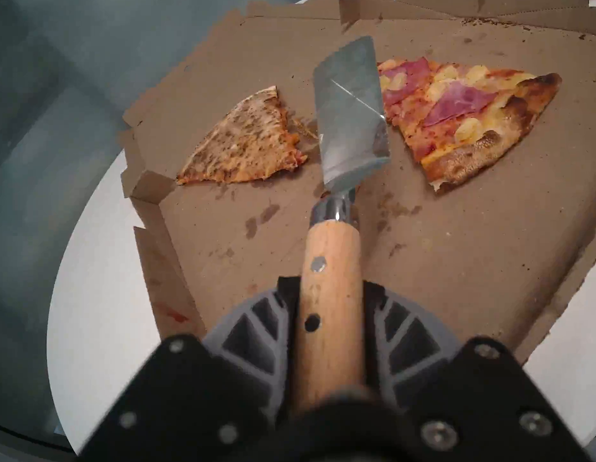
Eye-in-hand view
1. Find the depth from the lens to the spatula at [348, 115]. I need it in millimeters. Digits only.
158
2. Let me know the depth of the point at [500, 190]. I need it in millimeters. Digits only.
181
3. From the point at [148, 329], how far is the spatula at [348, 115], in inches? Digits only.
10.7
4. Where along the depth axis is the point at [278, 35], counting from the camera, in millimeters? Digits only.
560
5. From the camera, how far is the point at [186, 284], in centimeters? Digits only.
29.8
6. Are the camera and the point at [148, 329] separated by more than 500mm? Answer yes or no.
No.
